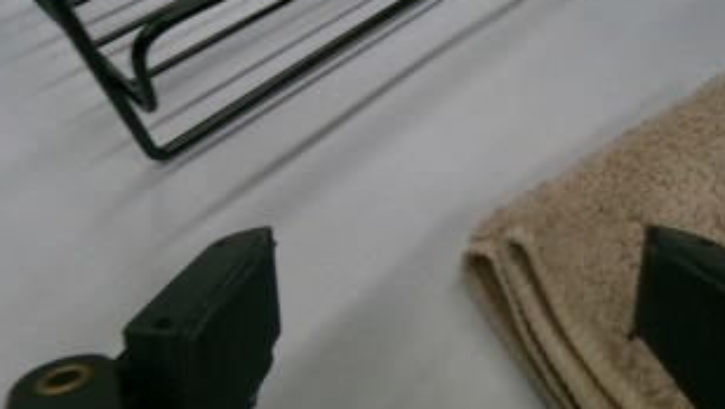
Please tell me the depth of the spot at (205, 43) as seen from the camera. A rough figure will do. About 19 centimetres.
What is the distance between the camera and the spot at (156, 161)? A rough figure will do. Roughly 17 centimetres from the viewpoint.
Give the depth of the spot at (573, 95) relative to the camera. A rough figure will do. It's roughly 19 centimetres from the lens.
Does the spot at (620, 297) sit beyond the 30 centimetres mark from the camera? Yes or no? no
What's the range from the camera to the spot at (342, 351)? A rough figure will do. Close to 14 centimetres.
camera to the spot at (83, 203) distance pls
A rough figure will do. 16 centimetres or so.
